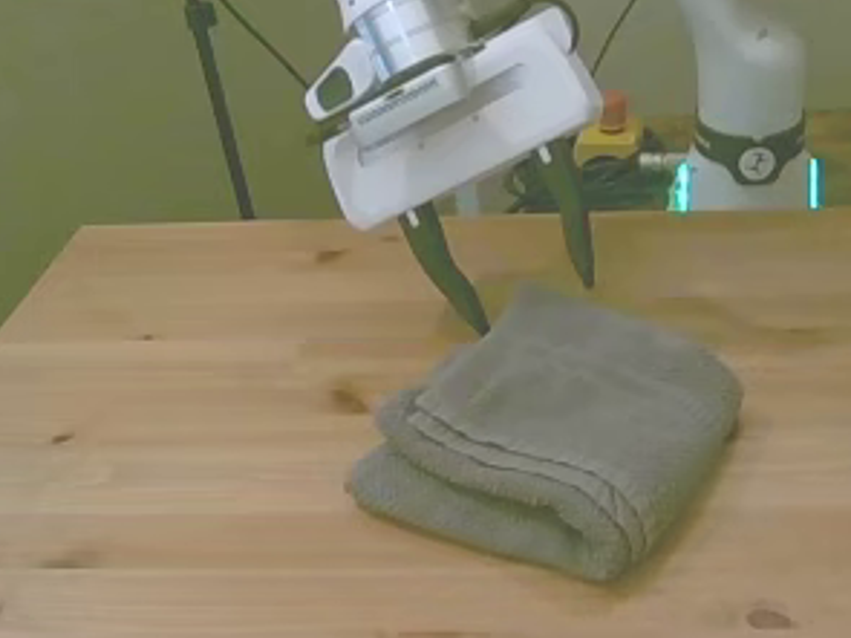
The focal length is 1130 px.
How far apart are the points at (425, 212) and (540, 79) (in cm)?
12.7
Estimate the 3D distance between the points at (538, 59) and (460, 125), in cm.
7.1
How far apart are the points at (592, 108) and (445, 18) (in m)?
0.113
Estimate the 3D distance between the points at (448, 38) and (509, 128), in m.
0.070
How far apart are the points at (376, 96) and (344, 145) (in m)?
0.045
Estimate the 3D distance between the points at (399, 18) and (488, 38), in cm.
5.9
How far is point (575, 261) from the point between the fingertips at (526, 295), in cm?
5.0
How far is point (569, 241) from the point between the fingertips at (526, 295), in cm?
5.6
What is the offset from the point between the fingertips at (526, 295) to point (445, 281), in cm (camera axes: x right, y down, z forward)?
-5.7, -1.0, 0.5
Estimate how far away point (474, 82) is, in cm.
75.8
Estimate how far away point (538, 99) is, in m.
0.744
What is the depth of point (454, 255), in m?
0.806
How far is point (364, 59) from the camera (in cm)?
75.2
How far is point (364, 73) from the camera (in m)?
0.755
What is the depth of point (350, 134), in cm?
78.8
